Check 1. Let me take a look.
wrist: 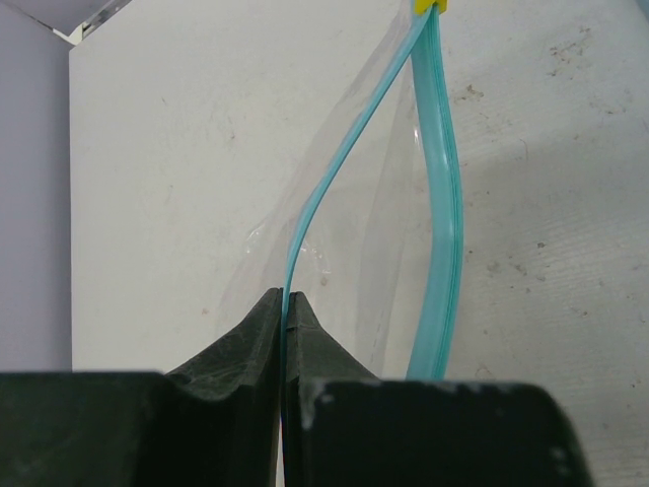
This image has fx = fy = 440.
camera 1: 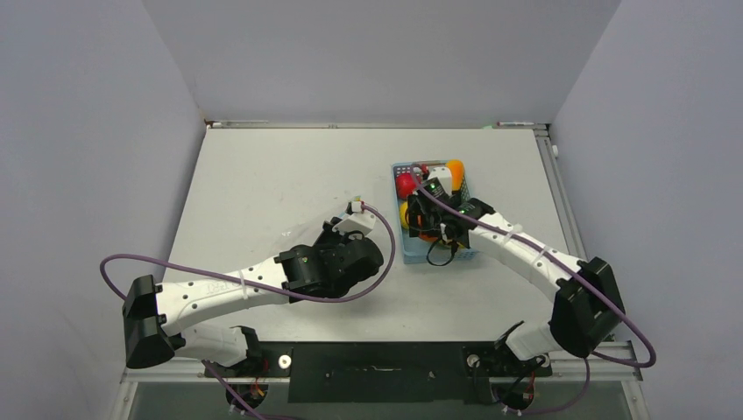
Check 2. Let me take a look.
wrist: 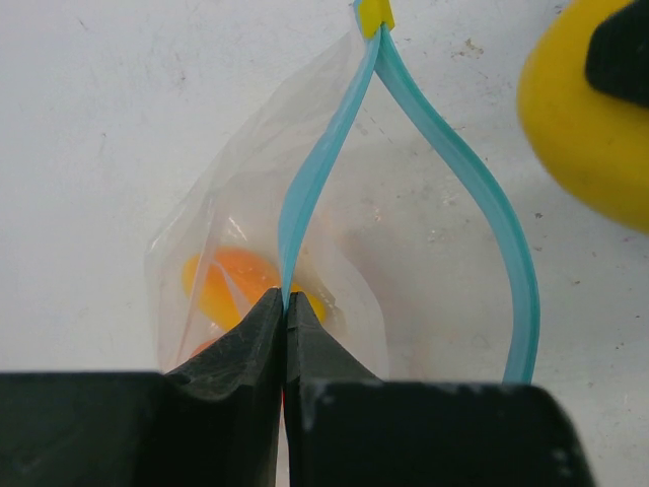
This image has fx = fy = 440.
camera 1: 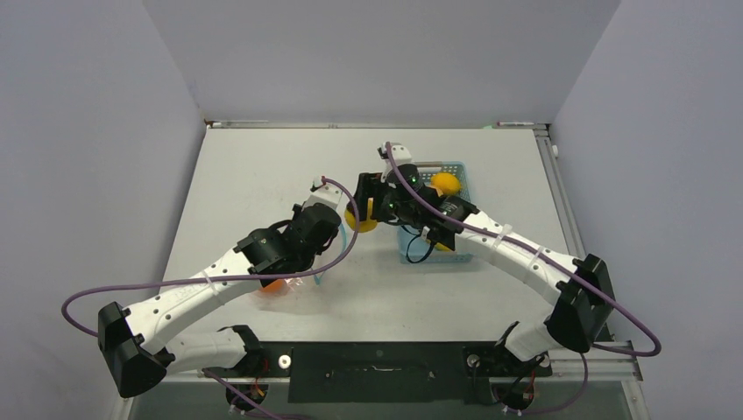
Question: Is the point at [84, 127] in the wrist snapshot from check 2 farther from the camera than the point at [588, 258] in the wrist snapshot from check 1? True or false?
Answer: True.

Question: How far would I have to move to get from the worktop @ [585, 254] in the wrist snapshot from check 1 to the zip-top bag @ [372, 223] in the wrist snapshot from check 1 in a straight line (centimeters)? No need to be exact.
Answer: 15 cm.

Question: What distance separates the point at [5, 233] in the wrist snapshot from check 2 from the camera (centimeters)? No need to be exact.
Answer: 44 cm.

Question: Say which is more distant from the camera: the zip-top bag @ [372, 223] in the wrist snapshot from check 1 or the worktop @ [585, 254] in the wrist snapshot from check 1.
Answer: The zip-top bag.

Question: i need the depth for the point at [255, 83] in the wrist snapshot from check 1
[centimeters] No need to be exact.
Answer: 46 cm.

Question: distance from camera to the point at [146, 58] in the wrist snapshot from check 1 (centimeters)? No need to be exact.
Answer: 56 cm.

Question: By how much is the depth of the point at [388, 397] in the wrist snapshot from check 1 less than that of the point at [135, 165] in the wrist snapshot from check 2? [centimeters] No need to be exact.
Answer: 36 cm.

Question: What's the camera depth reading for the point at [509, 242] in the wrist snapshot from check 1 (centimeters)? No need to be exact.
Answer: 31 cm.

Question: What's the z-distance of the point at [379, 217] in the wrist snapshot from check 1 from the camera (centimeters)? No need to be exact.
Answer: 36 cm.

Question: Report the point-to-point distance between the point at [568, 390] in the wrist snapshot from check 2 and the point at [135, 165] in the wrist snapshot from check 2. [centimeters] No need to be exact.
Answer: 39 cm.

